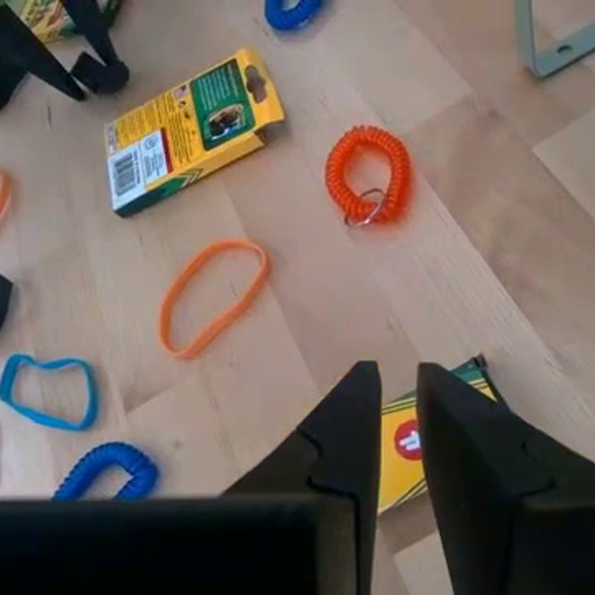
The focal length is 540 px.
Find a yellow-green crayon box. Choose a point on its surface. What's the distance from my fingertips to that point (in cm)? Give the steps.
Where the fingertips would meet: at (405, 386), depth ≈ 10.9 cm
Yellow-green crayon box: at (187, 133), depth ≈ 31.3 cm
Ahead = object depth - fingertip depth = 31.3 - 10.9 = 20.4 cm
Right of the fingertips ≈ -10.8 cm
Down from the fingertips ≈ -11.3 cm
Distance = √(ahead² + right² + down²) = √(20.4² + (-10.8)² + (-11.3)²) = 25.7 cm
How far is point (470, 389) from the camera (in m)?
0.091
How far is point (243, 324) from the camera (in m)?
0.264
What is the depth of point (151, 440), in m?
0.256
